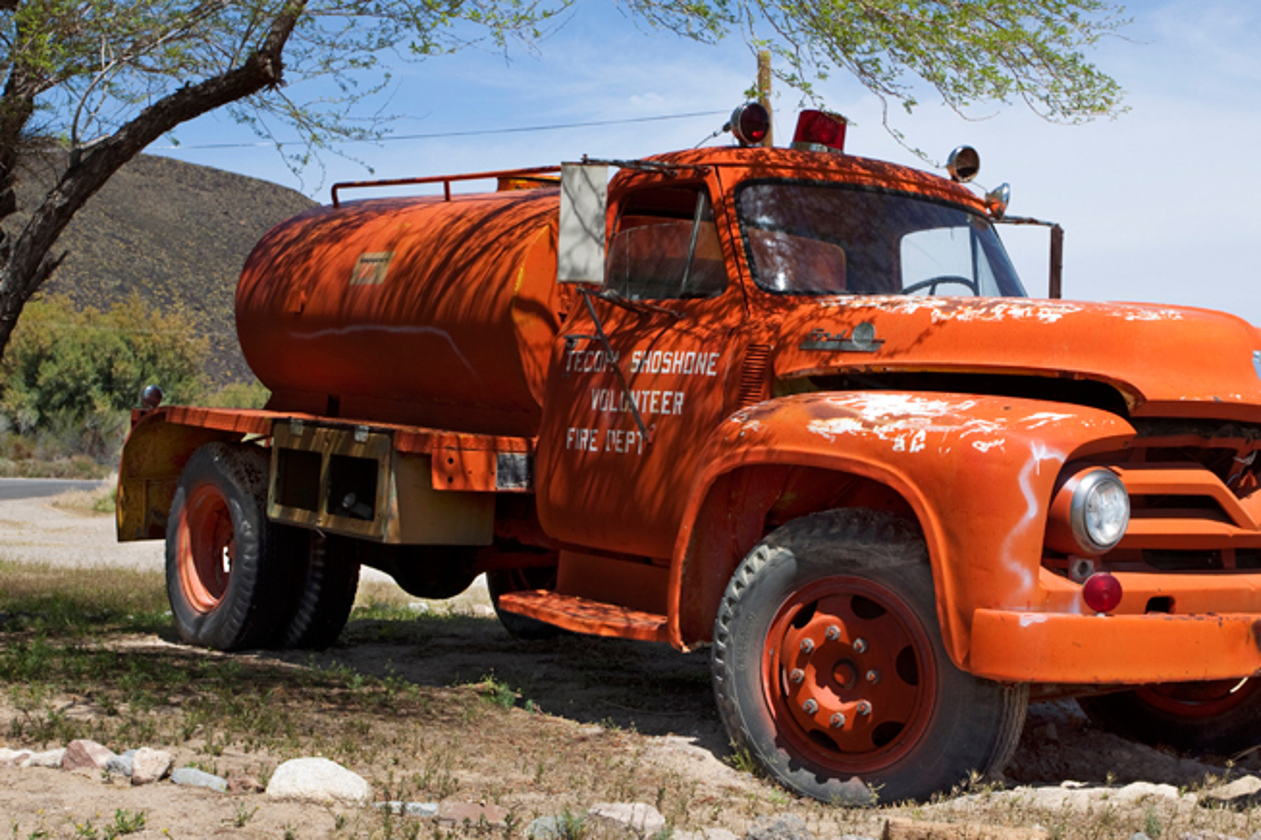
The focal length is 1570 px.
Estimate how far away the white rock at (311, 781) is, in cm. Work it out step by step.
Edges: (265, 786), (371, 795)
Actual span ≈ 38.7 cm
Span in pixels = sqrt((371 - 265)^2 + (795 - 786)^2) = 106 px
Distance from the camera = focal length * actual span / span in pixels = 1570 * 38.7 / 106 = 573.2 cm
